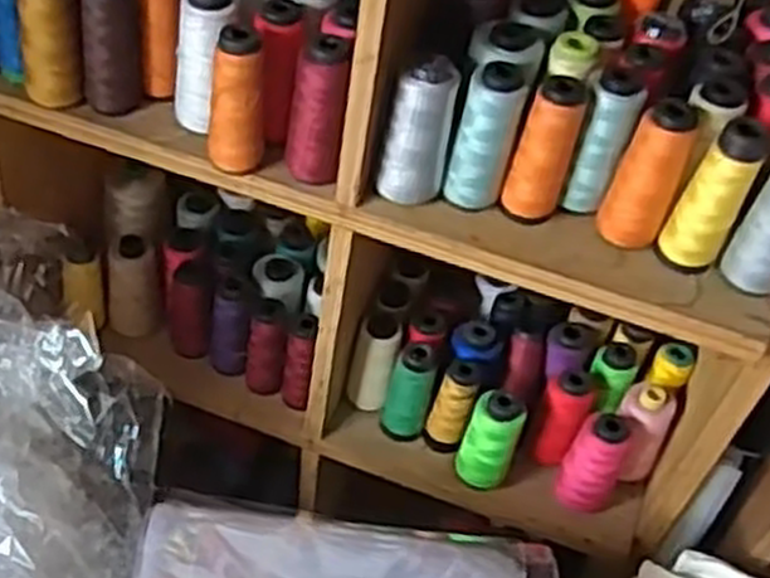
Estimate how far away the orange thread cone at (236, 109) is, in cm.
76.0
